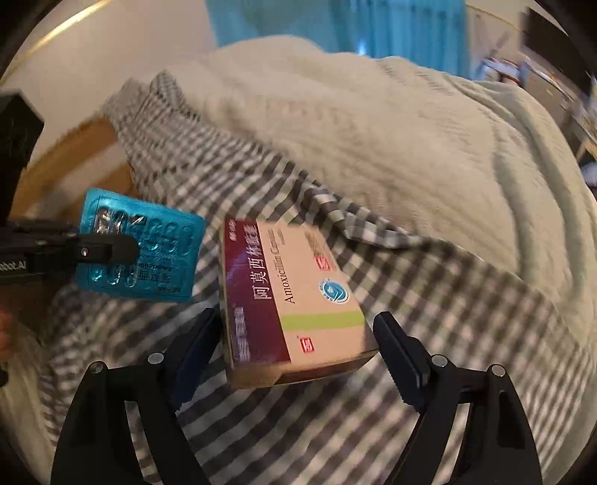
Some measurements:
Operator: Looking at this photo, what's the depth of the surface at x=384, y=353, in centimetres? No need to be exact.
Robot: The depth is 9 centimetres.
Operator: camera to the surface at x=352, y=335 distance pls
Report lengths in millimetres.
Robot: The camera is 105 millimetres from the surface at x=352, y=335.
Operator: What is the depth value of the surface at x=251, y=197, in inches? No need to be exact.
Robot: Looks like 8 inches.
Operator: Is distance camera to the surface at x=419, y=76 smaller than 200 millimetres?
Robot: no
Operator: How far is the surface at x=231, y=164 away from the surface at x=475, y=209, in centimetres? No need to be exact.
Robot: Approximately 26 centimetres.
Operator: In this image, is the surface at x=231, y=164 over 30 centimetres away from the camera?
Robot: no
